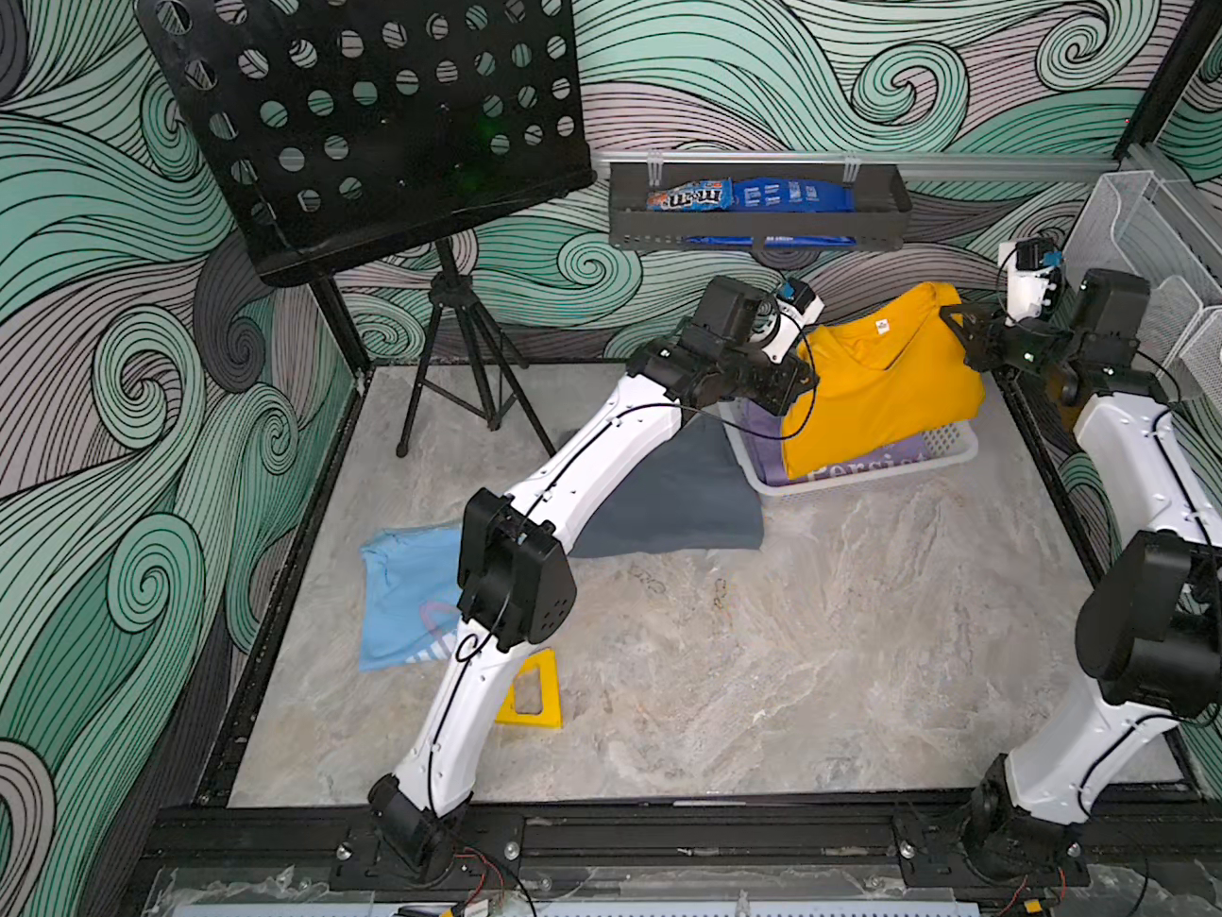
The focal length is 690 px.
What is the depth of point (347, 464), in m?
1.084
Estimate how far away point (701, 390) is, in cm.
66.3
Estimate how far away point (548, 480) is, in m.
0.590
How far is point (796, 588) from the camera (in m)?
0.943
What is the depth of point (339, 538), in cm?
99.0
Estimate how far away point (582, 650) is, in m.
0.915
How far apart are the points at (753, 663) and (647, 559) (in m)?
0.203
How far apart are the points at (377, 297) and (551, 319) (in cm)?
29.6
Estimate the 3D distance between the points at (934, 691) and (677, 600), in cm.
34.5
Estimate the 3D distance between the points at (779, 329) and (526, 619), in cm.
39.5
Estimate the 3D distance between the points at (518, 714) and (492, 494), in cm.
39.4
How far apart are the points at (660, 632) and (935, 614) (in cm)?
37.5
